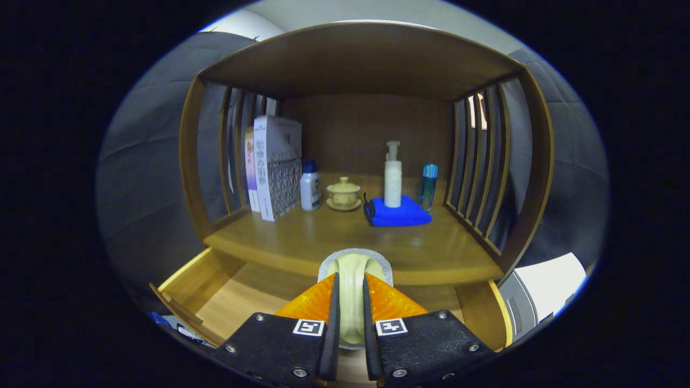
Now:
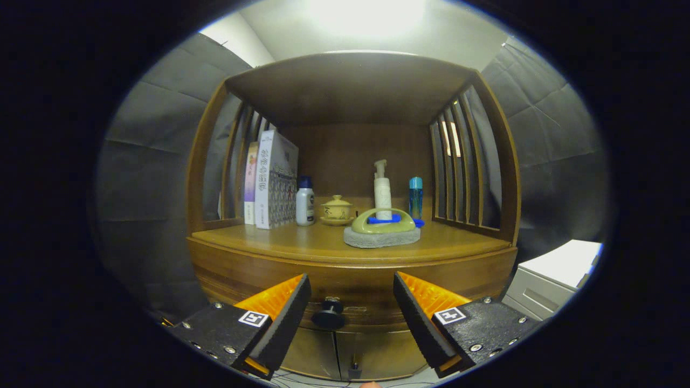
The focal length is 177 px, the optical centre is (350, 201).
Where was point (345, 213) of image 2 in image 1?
[351, 199]
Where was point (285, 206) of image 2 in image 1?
[290, 191]
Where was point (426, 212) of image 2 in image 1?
[438, 196]
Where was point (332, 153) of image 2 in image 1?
[340, 128]
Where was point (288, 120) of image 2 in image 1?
[289, 94]
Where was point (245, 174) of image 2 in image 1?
[245, 162]
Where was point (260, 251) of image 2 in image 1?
[266, 262]
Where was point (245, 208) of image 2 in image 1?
[250, 197]
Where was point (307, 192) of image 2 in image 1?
[311, 177]
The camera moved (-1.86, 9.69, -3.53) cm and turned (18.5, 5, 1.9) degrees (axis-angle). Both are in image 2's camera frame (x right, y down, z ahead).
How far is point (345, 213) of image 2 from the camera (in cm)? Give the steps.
Same point in image 1: (351, 199)
Lens distortion: small
Without the rotation = (351, 199) rotated by (-18.5, -5, -1.9) degrees = (336, 258)
Shift in y = 258 - 213 = 45 px
Pixels from centre = 258 - 201 = 57 px
Depth = (focal length * move down - pixels from centre * move ahead) / shift = (177 * 9.69 - 57 * (-3.53)) / 45 = (1715.13 - (-201.21)) / 45 = 1916.34 / 45 = 42.6 cm
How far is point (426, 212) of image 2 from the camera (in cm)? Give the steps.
Same point in image 1: (438, 196)
Lens distortion: too large to triangulate
Estimated depth ~ 53.4 cm
